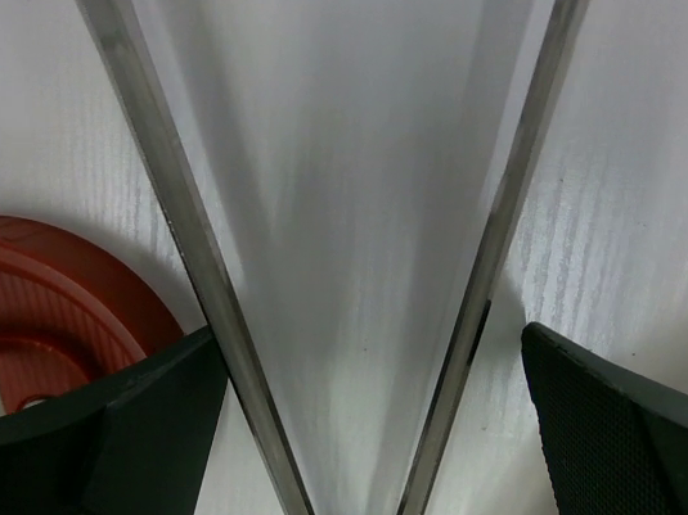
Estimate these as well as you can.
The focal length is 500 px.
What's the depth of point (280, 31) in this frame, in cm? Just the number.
13.0
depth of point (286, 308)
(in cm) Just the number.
14.9
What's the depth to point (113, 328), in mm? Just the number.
134
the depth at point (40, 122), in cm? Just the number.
14.0
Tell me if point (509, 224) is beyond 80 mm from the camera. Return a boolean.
True
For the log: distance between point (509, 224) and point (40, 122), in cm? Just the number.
13.1
